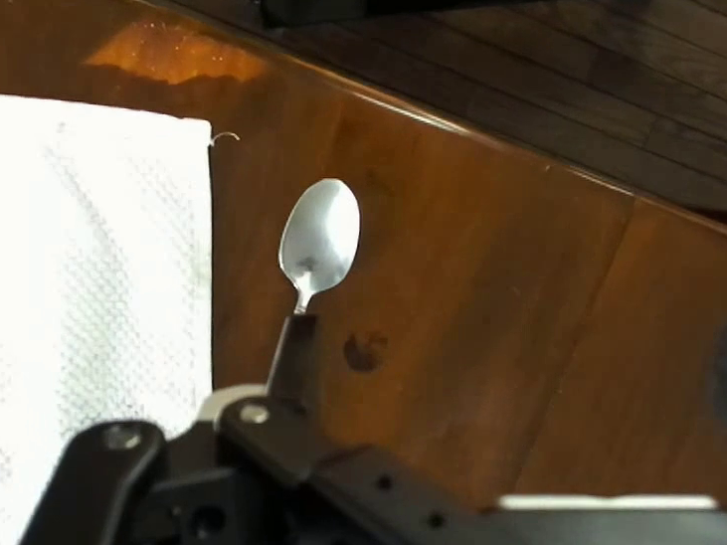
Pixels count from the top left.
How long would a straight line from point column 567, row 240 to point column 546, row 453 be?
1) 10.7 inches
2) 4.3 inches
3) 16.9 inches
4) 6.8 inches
2) 4.3 inches

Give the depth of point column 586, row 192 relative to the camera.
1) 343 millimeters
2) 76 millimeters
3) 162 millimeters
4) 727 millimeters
1) 343 millimeters

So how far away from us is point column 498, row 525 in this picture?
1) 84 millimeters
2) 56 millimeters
1) 84 millimeters

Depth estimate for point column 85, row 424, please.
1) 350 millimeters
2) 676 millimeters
1) 350 millimeters

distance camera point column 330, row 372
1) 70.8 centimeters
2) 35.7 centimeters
2) 35.7 centimeters

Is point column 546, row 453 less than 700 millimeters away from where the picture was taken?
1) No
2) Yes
2) Yes

